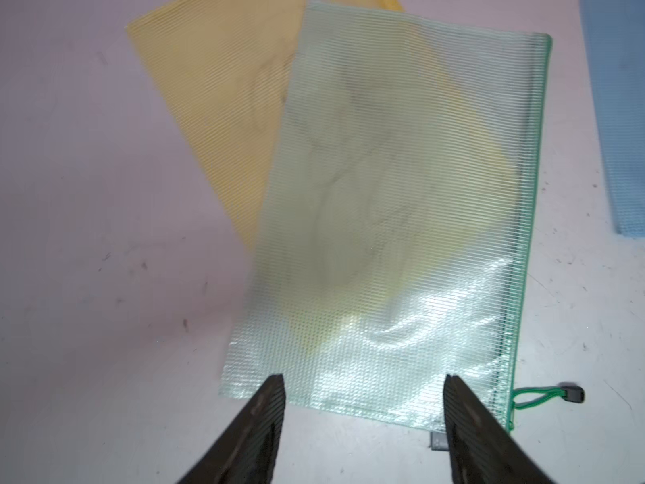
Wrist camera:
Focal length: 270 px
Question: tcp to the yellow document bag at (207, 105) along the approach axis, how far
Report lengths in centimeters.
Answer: 22.2cm in the pointing direction.

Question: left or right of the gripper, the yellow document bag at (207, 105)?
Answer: For the yellow document bag at (207, 105), it's left.

